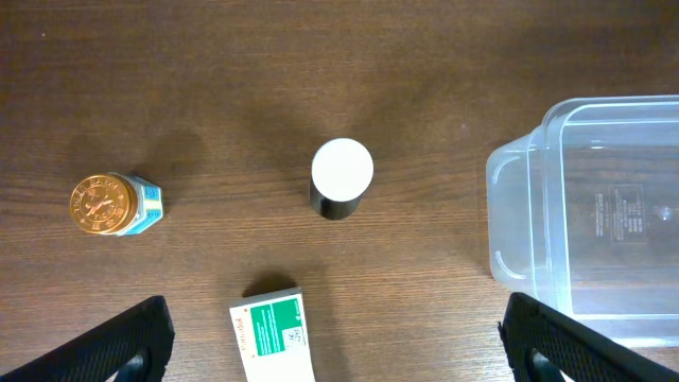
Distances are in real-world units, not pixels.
Distance from point (191, 24) to point (351, 17)?
They're about 13.2 cm apart.
What distance is point (191, 24) from the camera at?
28.0 cm.
Checking: how far is point (179, 356) from my camera right now?
Approximately 26.3 cm.
From where this photo was taken, how far away is point (466, 107)?
Close to 28.4 cm.
I want to know how far point (351, 17) is from the camera.
Roughly 28.6 cm from the viewpoint.
